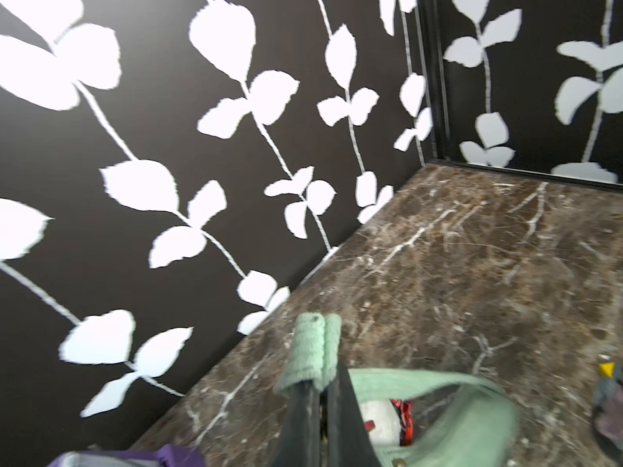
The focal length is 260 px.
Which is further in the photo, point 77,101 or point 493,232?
point 493,232

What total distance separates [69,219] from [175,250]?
144mm

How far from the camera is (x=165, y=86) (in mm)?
396

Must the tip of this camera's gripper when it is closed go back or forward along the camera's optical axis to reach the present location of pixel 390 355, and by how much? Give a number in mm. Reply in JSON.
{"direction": "forward", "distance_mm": 343}

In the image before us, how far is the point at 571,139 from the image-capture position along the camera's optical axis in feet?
1.790

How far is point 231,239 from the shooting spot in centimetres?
52.9

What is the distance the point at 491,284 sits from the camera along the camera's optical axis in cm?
44.8

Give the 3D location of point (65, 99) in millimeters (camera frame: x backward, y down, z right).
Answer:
(-347, -162, -314)

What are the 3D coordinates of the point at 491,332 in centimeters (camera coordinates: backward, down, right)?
(-39.7, 14.4, 28.0)

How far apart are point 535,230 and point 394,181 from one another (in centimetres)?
34.9

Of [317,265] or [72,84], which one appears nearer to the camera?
[72,84]

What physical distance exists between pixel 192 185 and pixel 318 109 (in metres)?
0.287

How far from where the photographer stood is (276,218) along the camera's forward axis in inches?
22.38

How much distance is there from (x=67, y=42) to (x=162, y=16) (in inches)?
4.64

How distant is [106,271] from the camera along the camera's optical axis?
432 millimetres

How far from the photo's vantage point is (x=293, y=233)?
605mm

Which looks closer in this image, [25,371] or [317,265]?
[25,371]

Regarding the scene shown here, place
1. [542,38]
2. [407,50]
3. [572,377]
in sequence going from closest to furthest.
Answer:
[572,377], [542,38], [407,50]

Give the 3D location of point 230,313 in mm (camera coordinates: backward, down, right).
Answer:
(-580, 160, -174)

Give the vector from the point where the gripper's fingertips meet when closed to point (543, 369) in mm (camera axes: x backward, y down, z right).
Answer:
(-244, 123, 308)

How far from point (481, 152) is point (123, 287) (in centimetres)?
89.9

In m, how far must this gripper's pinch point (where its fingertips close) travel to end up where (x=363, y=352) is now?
0.405

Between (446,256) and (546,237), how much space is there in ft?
0.570

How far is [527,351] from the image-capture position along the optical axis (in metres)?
0.361

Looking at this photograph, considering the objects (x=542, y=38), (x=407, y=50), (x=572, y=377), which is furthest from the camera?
(x=407, y=50)

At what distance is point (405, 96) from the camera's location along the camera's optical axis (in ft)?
2.190

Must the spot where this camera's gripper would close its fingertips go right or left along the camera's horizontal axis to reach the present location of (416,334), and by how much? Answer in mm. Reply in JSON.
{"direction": "right", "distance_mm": 175}
